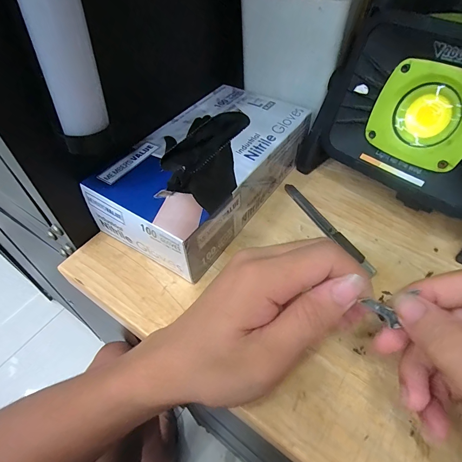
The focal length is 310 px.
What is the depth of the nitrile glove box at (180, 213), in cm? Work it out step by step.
Edges: (261, 95), (132, 248)
Physical size parallel to the image plane ~ 21.0 cm
Size in pixels = sqrt((261 - 132)**2 + (248 - 95)**2) = 200 px
Depth = focal length * physical size / size in pixels = 310 * 21.0 / 200 = 32.5 cm
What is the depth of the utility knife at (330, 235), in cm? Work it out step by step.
Edges: (284, 185), (374, 274)
Physical size parallel to the image plane ~ 12.6 cm
Size in pixels = sqrt((374 - 284)**2 + (274 - 185)**2) = 127 px
Depth = focal length * physical size / size in pixels = 310 * 12.6 / 127 = 30.8 cm
